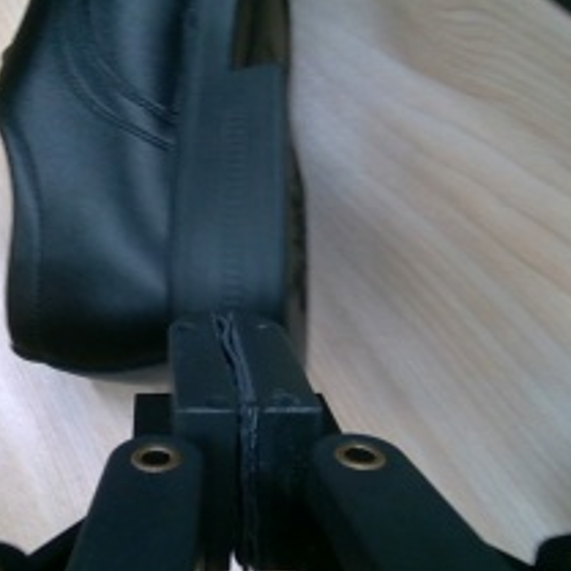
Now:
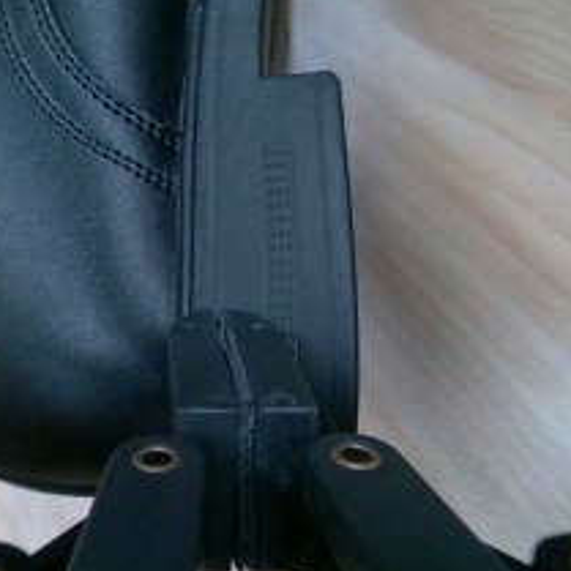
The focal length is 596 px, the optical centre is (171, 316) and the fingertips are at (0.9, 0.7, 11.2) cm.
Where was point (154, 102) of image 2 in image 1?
[160, 94]
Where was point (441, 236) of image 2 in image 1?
[412, 209]
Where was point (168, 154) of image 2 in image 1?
[167, 126]
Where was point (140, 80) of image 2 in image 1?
[151, 80]
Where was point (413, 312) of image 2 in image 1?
[388, 267]
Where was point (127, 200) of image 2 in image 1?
[142, 159]
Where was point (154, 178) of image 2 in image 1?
[159, 143]
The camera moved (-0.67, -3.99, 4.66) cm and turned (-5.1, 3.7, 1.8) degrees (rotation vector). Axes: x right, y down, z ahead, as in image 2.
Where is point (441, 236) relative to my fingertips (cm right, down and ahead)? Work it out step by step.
In image 1: (412, 209)
Lens distortion: small
Corrected for the turn = (412, 209) rotated by (5.1, -3.7, -1.8) degrees = (368, 149)
Parallax in y = 149 − 236 = -87 px
Pixels from centre = 149 − 316 = -167 px
Depth = (focal length × move down − pixels from centre × move ahead) ÷ parallax = (596 × (-3.99) − (-167) × 4.66) ÷ (-87) = (-2378.04 − (-778.22)) ÷ (-87) = -1599.82 ÷ (-87) = 18.4 cm
Right of the camera = (x − centre x) × depth ÷ focal length = (441 − 171) × 18.4 ÷ 596 = 8.3 cm
Down from the camera = (y − centre y) × depth ÷ focal length = (236 − 316) × 18.4 ÷ 596 = -2.5 cm
Offset = (right, down, depth) − fingertips = (8.3, -2.5, 18.4) − (0.9, 0.7, 11.2) = (7.4, -3.2, 7.2) cm
Between the fingers? no
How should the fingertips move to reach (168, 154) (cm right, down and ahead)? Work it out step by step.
In image 1: (167, 126)
Lens distortion: small
Corrected for the turn = (167, 126) rotated by (5.1, -3.7, -1.8) degrees = (121, 66)
Parallax in y = 66 − 154 = -88 px
Pixels from centre = 66 − 316 = -250 px
Depth = (focal length × move down − pixels from centre × move ahead) ÷ parallax = (596 × (-3.99) − (-250) × 4.66) ÷ (-88) = (-2378.04 − (-1165)) ÷ (-88) = -1213.04 ÷ (-88) = 13.8 cm
Right of the camera = (x − centre x) × depth ÷ focal length = (168 − 171) × 13.8 ÷ 596 = -0.1 cm
Down from the camera = (y − centre y) × depth ÷ focal length = (154 − 316) × 13.8 ÷ 596 = -3.8 cm
Offset = (right, down, depth) − fingertips = (-0.1, -3.8, 13.8) − (0.9, 0.7, 11.2) = (-1.0, -4.5, 2.6) cm
Between the fingers? no
